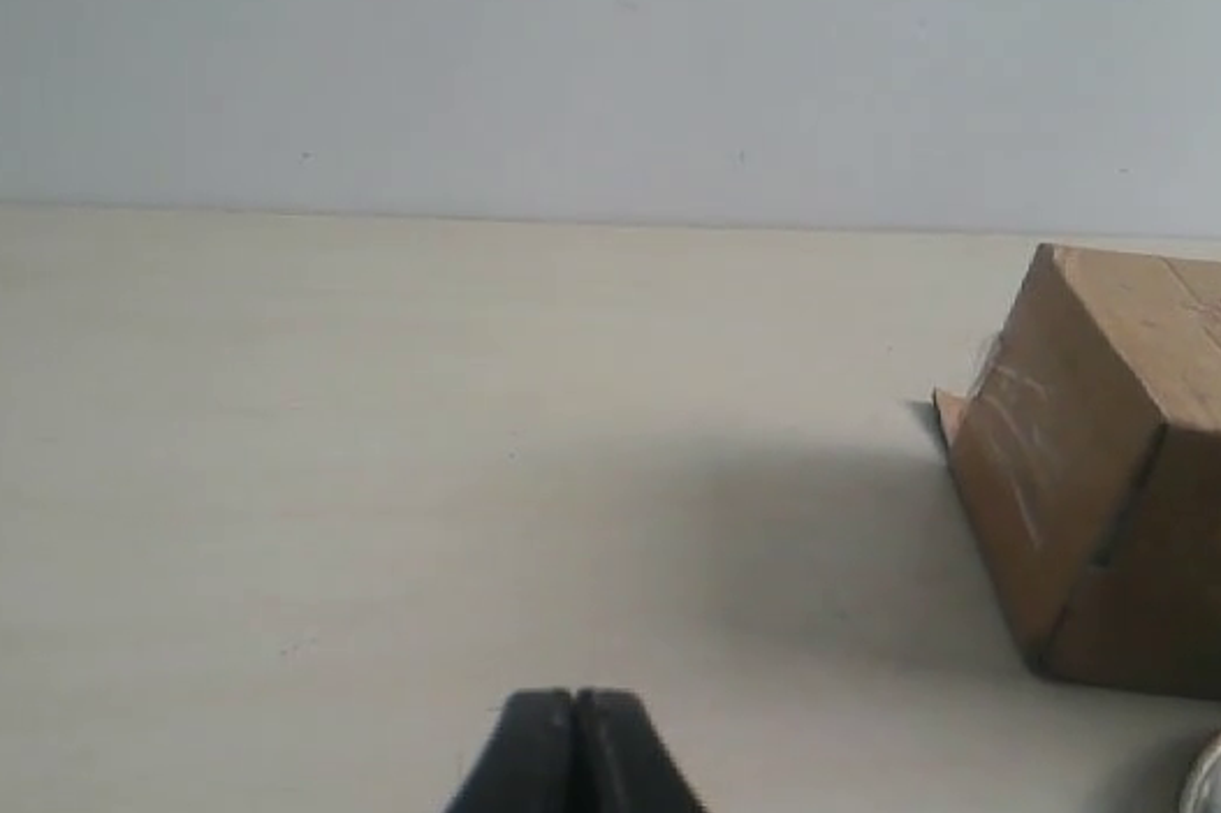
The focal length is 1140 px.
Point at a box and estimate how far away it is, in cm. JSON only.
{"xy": [1136, 429], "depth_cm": 35.7}
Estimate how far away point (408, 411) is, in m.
0.506
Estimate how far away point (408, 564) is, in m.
0.420
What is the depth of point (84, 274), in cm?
58.4
